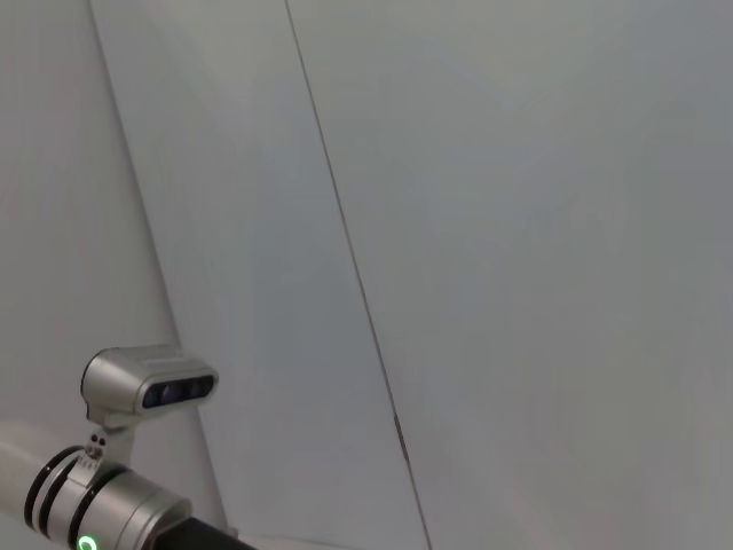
> distance from the spot at [419, 425] to the spot at [162, 314] (cm)? Tell me briefly.
About 42.3cm, straight-line.
> What is the distance between the spot at [584, 25] and the spot at [64, 372], measured point to point (cm)? Tell me briefly.
~63.7cm
> In this picture, how far from the camera is the spot at [64, 372] (cm)? Tell me briefly.
Estimated at 77.4cm.
> How far away from the viewer does the spot at [162, 314] sit (cm)? Tell me briefly.
Depth: 88.6cm.
